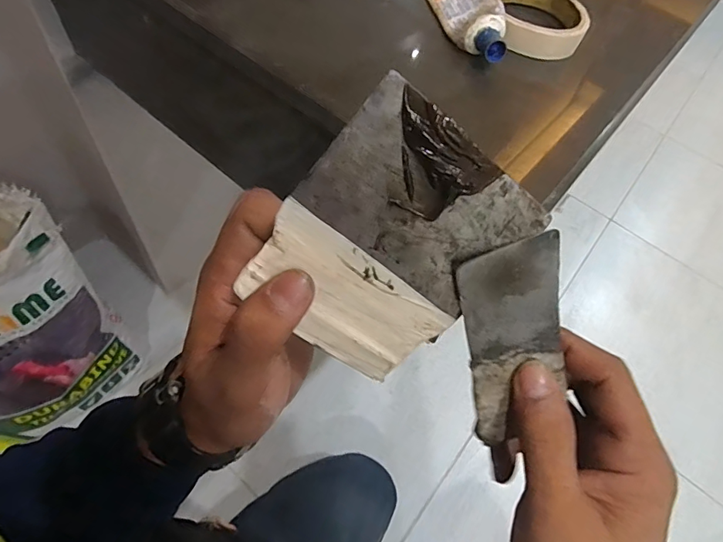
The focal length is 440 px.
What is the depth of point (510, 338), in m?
0.197
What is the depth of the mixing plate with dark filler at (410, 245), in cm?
17.7
